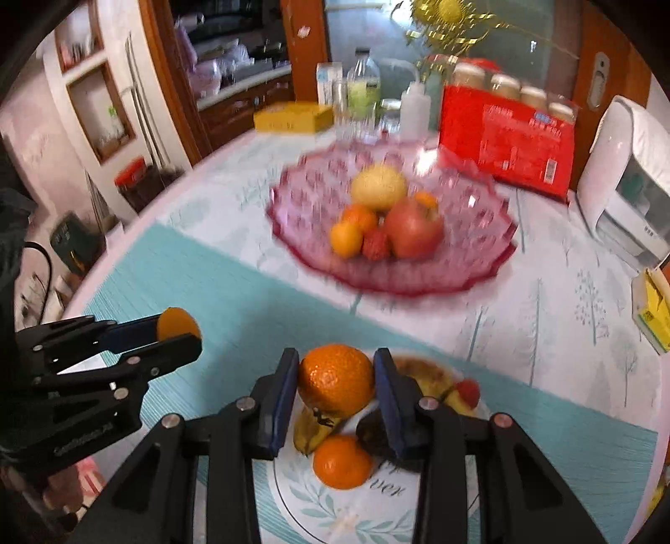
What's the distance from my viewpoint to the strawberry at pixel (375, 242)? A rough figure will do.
About 25 cm
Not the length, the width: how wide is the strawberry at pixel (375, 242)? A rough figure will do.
About 3 cm
